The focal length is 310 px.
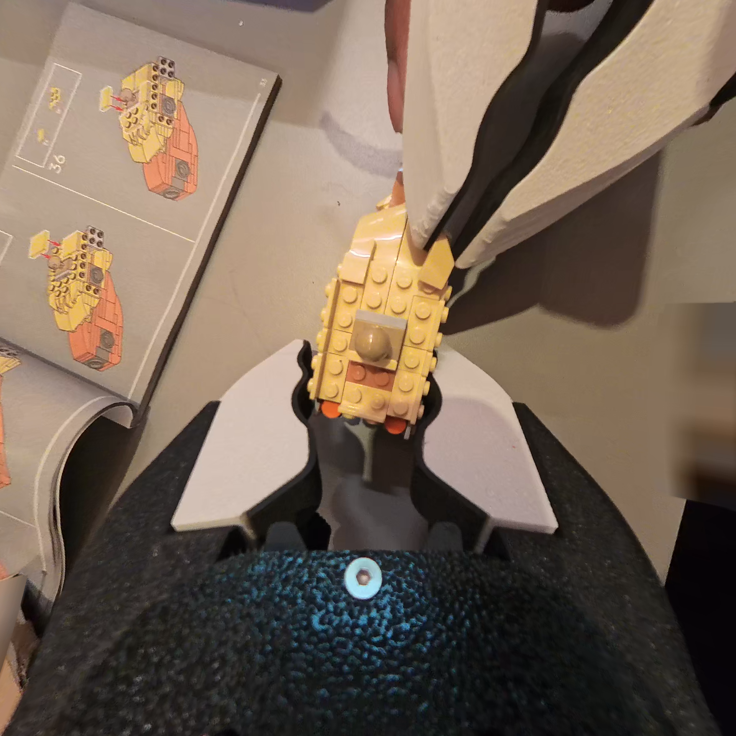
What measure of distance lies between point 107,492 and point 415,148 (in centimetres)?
20.9

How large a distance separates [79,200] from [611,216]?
10.56 inches

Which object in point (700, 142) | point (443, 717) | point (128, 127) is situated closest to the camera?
point (443, 717)

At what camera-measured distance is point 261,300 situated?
0.519 ft

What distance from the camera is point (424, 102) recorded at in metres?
0.066

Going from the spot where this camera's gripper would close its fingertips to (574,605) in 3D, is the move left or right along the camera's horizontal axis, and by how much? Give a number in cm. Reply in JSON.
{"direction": "right", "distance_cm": 3.4}

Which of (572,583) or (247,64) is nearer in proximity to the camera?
(572,583)

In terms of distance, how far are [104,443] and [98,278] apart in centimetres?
8.7

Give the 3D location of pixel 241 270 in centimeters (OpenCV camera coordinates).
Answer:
(-6.5, -5.1, 15.9)

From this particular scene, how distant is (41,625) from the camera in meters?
0.162

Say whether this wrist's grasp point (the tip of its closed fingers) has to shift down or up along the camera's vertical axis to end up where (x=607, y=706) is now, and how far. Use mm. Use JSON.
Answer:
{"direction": "down", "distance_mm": 52}

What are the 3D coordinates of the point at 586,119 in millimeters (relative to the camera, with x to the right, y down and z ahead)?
(45, -51, 63)

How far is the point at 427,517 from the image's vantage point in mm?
75

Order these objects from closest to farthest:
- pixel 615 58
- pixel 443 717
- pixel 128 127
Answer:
pixel 443 717, pixel 615 58, pixel 128 127

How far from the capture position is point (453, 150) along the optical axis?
0.069m

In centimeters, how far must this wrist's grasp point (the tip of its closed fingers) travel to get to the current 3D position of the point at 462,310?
5.0

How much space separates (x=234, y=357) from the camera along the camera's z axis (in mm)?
159

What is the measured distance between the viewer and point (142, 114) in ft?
0.532

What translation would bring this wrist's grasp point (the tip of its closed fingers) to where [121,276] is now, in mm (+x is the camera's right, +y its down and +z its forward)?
(-128, -37, 18)

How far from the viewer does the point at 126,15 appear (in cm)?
16.7

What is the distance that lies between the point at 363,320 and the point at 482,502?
5.8cm

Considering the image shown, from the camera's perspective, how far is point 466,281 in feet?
0.491

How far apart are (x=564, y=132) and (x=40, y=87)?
263 mm

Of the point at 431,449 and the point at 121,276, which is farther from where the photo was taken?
the point at 121,276

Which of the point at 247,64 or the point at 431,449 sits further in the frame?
the point at 247,64

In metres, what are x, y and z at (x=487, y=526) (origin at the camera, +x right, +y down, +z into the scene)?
(0.024, 0.031, 0.061)

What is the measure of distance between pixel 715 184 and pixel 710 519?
154mm
